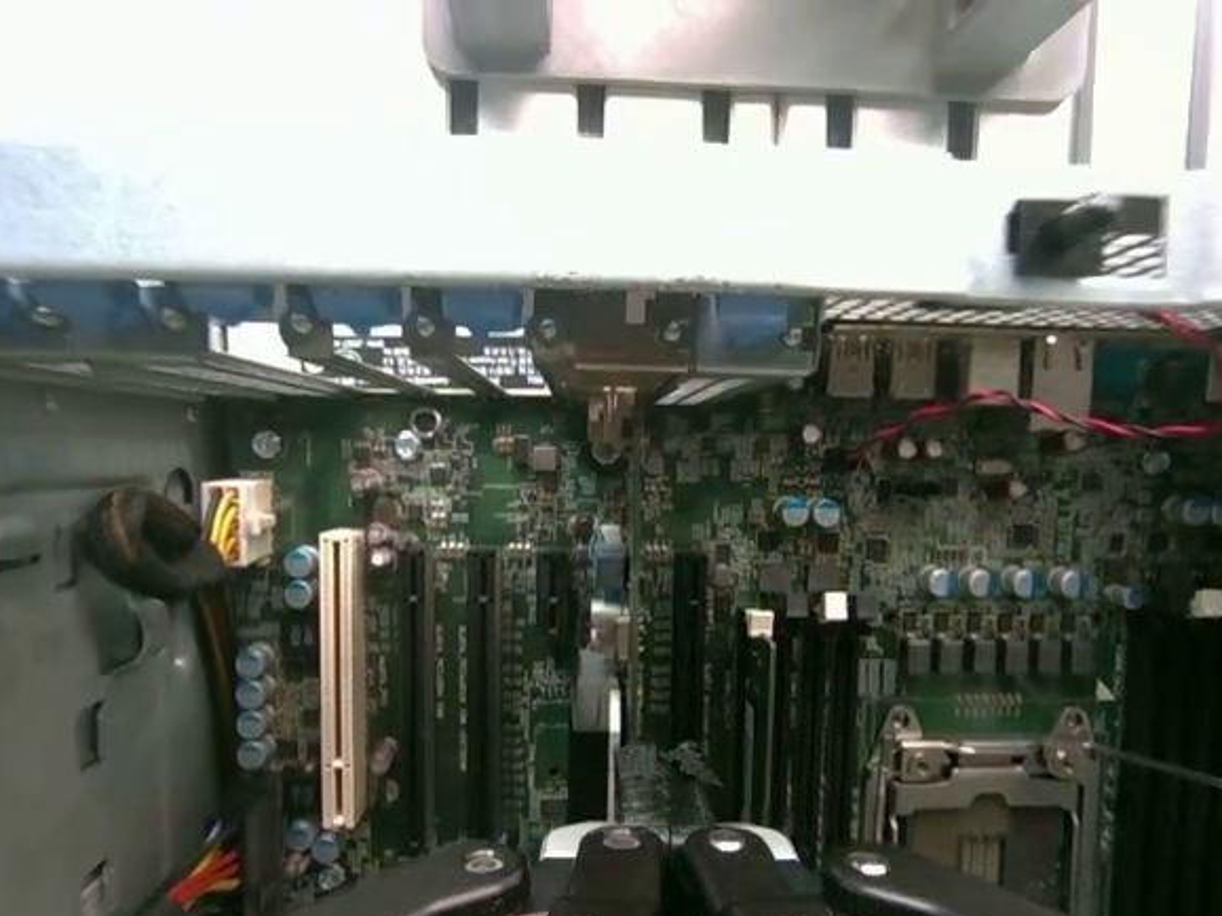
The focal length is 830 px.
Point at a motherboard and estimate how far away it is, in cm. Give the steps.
Pixel: (819, 611)
Opposite edges: (237, 612), (1130, 628)
Apparent size = √((1130 - 237)² + (628 - 612)²) = 893 px
Physical size ≈ 27.5 cm
Depth = focal length · physical size / apparent size = 830 · 27.5 / 893 = 25.6 cm
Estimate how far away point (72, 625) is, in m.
0.182
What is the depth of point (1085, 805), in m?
0.261
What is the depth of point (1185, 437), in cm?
25.5
